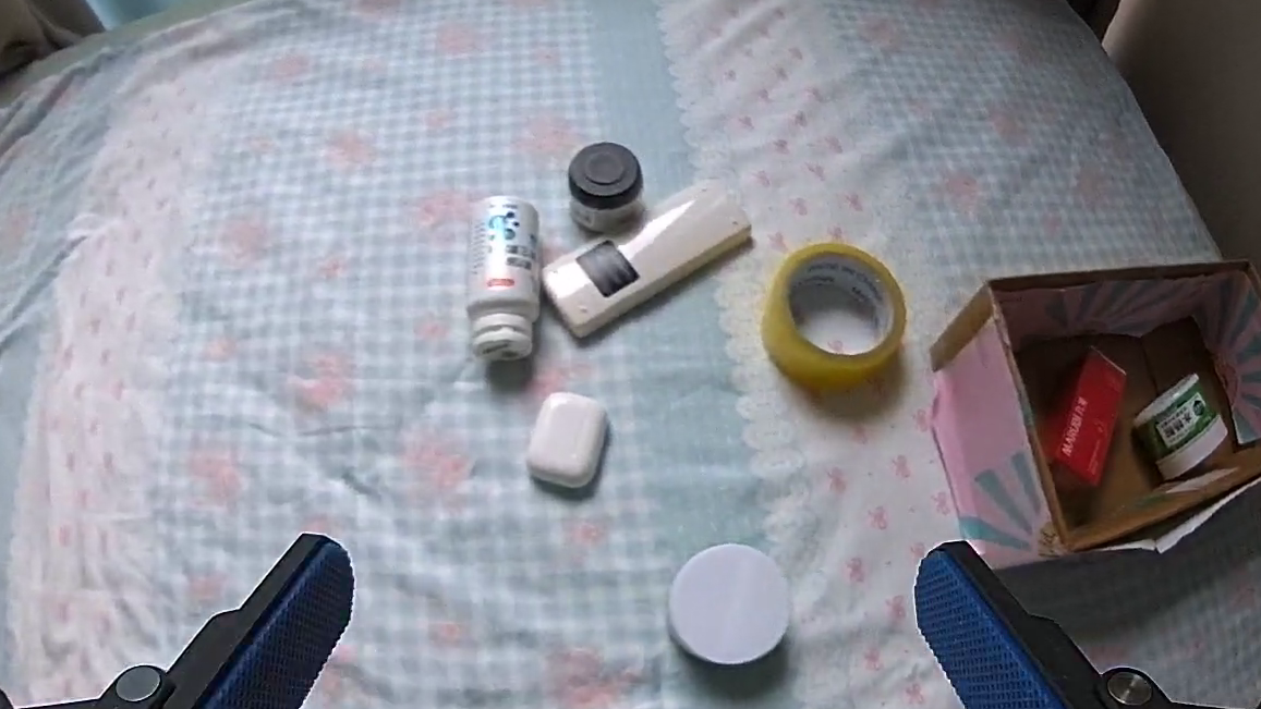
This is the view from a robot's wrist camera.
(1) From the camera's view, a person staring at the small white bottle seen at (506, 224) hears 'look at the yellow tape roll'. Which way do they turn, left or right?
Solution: right
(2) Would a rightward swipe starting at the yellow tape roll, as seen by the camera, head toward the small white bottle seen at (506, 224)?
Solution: no
